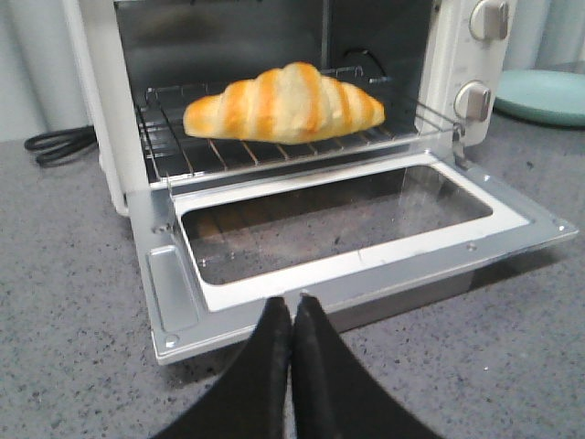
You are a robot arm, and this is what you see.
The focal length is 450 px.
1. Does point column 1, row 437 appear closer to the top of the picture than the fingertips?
No.
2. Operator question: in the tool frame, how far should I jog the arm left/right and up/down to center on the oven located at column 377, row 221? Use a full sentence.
In the end effector's frame, pointing the fingers straight at the oven located at column 377, row 221 calls for a shift of 2.9 in right and 3.1 in down.
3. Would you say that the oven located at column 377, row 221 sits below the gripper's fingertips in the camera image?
No.
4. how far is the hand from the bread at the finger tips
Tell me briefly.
Straight-line range from the fingertips to the bread: 8.7 in.
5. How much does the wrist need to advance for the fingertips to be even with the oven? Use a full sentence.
Along the tool axis, the oven sits beyond the tool tip by 9.9 in.
